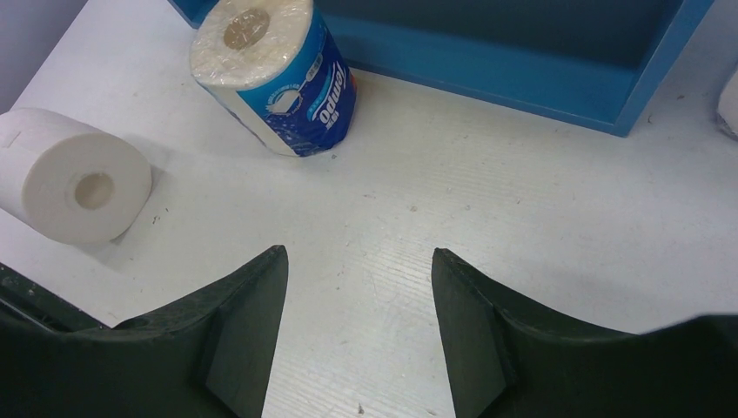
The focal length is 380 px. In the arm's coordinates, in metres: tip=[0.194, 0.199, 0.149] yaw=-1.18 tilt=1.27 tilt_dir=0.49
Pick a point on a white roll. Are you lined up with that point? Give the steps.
White roll: at (75, 173)
Going straight down, the gripper lands at: (420, 305)
Error right in the picture ≈ -0.288 m
Error up in the picture ≈ 0.113 m
Picture right, in the arm's axes = (cos(yaw), sin(yaw)) = (cos(-1.18), sin(-1.18)) = (0.381, -0.925)
Picture up, in the arm's axes = (-sin(yaw), cos(yaw)) = (0.925, 0.381)
Move = error right · picture right + error up · picture up = -0.288 · (0.381, -0.925) + 0.113 · (0.925, 0.381) = (-0.005, 0.309) m
New position = tip + move = (0.194, 0.199) + (-0.005, 0.309) = (0.189, 0.508) m
Distance to move = √((-0.005)² + 0.309²) = 0.309 m
Lined up (within 0.02 m)? 0.309 ≥ 0.02, so no
